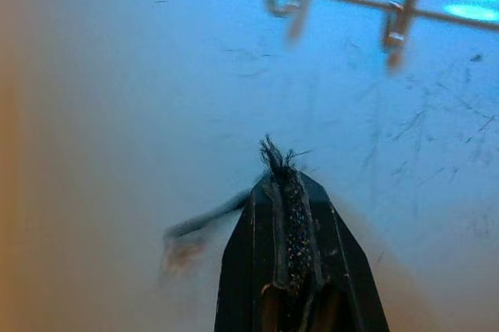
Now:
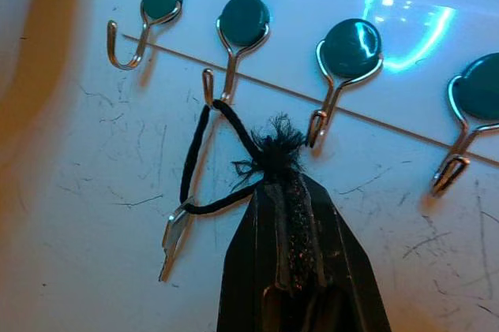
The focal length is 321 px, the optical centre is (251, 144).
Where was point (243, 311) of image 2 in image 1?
on the gripper
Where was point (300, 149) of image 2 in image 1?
moved
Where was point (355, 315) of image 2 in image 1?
on the gripper
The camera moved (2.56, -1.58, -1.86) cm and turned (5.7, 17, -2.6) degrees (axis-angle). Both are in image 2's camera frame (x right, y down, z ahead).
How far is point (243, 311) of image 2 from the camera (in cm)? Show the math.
In image 1: it moves with the camera, so can't triangulate
Estimated depth ≈ 6.3 cm
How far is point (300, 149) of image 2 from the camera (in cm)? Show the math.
In image 1: it moved, so can't triangulate
Estimated depth ≈ 11.6 cm
